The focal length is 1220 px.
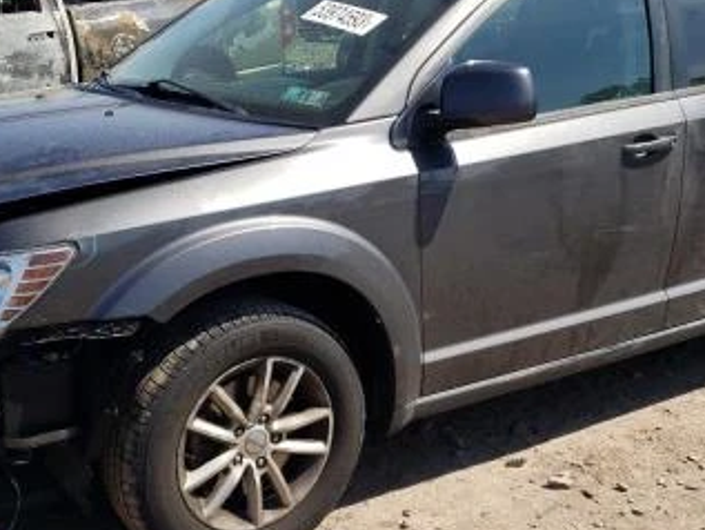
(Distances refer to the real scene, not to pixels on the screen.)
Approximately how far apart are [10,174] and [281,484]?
1.17 m

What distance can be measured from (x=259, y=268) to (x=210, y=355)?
27 cm

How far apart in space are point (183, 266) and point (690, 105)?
210 centimetres

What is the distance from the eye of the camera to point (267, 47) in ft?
13.5

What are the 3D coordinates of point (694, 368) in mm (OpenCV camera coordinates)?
(1503, 454, 5361)

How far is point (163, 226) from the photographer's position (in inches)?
127

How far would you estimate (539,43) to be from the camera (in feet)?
13.3

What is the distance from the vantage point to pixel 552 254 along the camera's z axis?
4012 millimetres

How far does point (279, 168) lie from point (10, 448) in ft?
3.49

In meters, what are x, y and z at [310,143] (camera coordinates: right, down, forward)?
(-0.12, -0.35, 3.53)

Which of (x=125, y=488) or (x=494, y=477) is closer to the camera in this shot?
(x=125, y=488)

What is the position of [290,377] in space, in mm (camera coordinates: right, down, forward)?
(-179, 323, 3490)

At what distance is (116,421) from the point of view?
320 centimetres

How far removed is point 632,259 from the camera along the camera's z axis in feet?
14.0

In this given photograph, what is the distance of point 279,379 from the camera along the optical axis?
11.5ft

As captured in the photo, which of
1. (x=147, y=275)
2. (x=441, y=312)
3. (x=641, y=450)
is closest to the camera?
(x=147, y=275)

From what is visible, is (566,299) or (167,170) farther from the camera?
(566,299)

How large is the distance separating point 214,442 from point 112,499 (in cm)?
32

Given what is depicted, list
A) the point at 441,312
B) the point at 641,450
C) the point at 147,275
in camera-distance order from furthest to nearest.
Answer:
the point at 641,450 → the point at 441,312 → the point at 147,275

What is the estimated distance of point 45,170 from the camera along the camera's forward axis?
3255 mm

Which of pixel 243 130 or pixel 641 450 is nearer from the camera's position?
pixel 243 130

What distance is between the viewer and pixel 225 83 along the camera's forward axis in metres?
4.05

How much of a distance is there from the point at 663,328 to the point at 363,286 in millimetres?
1439
